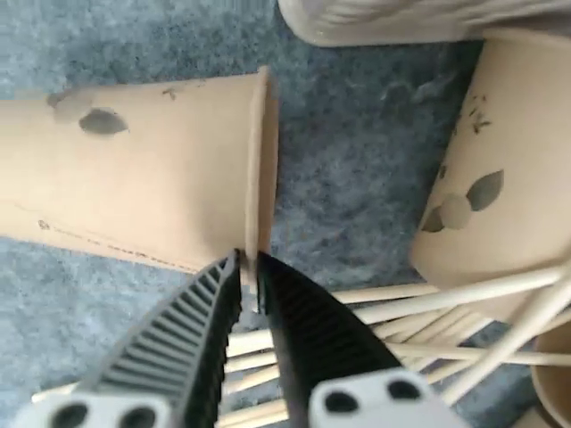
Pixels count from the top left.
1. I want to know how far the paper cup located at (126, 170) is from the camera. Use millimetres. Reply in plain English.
From where the picture was taken, the paper cup located at (126, 170) is about 139 mm away.
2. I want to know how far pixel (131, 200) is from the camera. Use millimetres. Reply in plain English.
From where the picture was taken, pixel (131, 200) is about 142 mm away.
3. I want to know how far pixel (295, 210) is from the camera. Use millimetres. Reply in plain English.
From where the picture was taken, pixel (295, 210) is about 161 mm away.
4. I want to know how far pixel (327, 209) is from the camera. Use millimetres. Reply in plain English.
From where the picture was taken, pixel (327, 209) is about 161 mm away.
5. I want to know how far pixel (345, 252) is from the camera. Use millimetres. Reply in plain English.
From where the picture was taken, pixel (345, 252) is about 169 mm away.
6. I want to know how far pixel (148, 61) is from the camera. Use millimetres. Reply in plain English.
From where the picture was taken, pixel (148, 61) is about 137 mm away.
